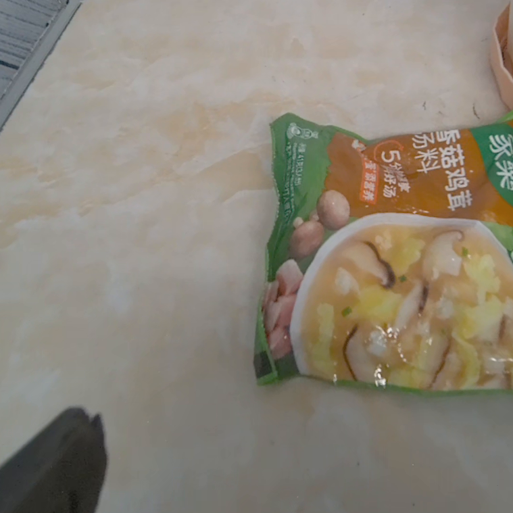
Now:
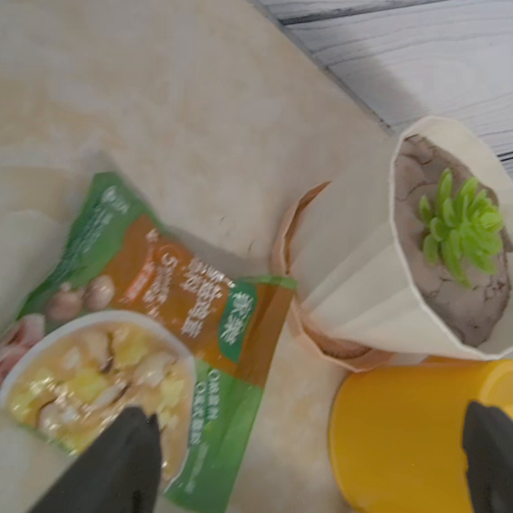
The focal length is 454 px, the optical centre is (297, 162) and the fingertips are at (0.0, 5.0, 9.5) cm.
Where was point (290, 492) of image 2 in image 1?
out of view
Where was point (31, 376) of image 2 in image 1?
[314, 319]
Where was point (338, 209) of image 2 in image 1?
out of view
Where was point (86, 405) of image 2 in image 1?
[390, 327]
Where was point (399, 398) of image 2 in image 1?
out of view
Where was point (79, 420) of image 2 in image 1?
[393, 346]
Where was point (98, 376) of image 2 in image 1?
[385, 292]
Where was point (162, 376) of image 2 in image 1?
[459, 259]
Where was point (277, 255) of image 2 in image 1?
[510, 90]
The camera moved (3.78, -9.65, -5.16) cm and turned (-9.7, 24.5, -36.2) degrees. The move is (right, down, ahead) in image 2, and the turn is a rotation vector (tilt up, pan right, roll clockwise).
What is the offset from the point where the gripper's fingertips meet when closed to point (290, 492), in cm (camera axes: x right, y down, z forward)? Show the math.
In image 1: out of view, so can't triangulate
Depth by eye ~ 28.7 cm
Right of the camera ~ -0.5 cm
Down from the camera ~ 19.5 cm
Offset = (right, down, depth) - fingertips = (-0.5, 19.5, 28.7) - (0.0, 5.0, 9.5) = (-0.5, 14.5, 19.2) cm
Between the fingers? no
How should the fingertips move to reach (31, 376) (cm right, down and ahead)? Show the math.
In image 1: (314, 319)
Lens distortion: small
Without the rotation = (314, 319) rotated by (9.7, -24.5, 36.2) degrees = (43, 169)
Shift in y = 169 - 376 = -207 px
Pixels from centre = 169 - 162 = 7 px
Depth = (focal length * move down - pixels from centre * move ahead) / shift = (454 * (-9.65) - 7 * (-5.16)) / (-207) = (-4381.1 - (-36.12)) / (-207) = -4344.98 / (-207) = 21.0 cm
Right of the camera ~ -12.4 cm
Down from the camera ~ 9.3 cm
Offset = (right, down, depth) - fingertips = (-12.4, 9.3, 21.0) - (0.0, 5.0, 9.5) = (-12.4, 4.3, 11.5) cm
Between the fingers? no
